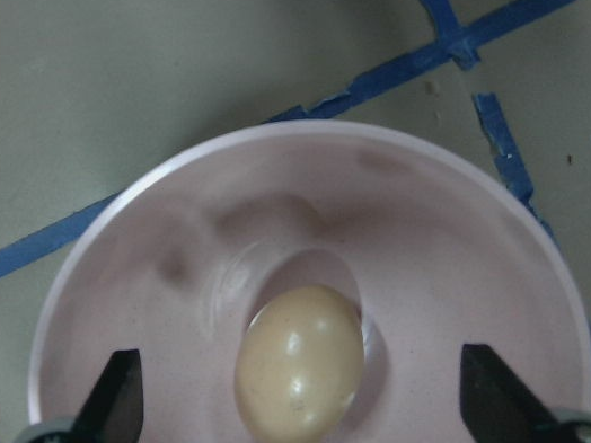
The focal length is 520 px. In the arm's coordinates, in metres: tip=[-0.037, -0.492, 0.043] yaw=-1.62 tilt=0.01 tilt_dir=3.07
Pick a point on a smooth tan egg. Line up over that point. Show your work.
Smooth tan egg: at (299, 354)
Where the gripper would land: (294, 346)
Offset right in the image ≈ 0.001 m
Offset up in the image ≈ -0.002 m
Image right, in the arm's axes = (cos(yaw), sin(yaw)) = (cos(-1.62), sin(-1.62)) = (-0.049, -0.999)
Image up, in the arm's axes = (-sin(yaw), cos(yaw)) = (0.999, -0.049)
Move = offset right * image right + offset up * image up = 0.001 * (-0.049, -0.999) + (-0.002) * (0.999, -0.049) = (-0.002, -0.001) m
Goal = tip + move = (-0.037, -0.492) + (-0.002, -0.001) = (-0.039, -0.493) m
Length of the move = sqrt((-0.002)^2 + (-0.001)^2) = 0.002 m
Lined up before the move (within 0.02 m)? 0.002 < 0.02, so yes
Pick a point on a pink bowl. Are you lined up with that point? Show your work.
Pink bowl: at (153, 229)
Where the gripper would land: (294, 346)
Offset right in the image ≈ -0.044 m
Offset up in the image ≈ 0.041 m
Image right, in the arm's axes = (cos(yaw), sin(yaw)) = (cos(-1.62), sin(-1.62)) = (-0.049, -0.999)
Image up, in the arm's axes = (-sin(yaw), cos(yaw)) = (0.999, -0.049)
Move = offset right * image right + offset up * image up = -0.044 * (-0.049, -0.999) + 0.041 * (0.999, -0.049) = (0.043, 0.042) m
Goal = tip + move = (-0.037, -0.492) + (0.043, 0.042) = (0.006, -0.450) m
Length of the move = sqrt(0.043^2 + 0.042^2) = 0.060 m
Lined up (within 0.02 m)? 0.060 >= 0.02, so no
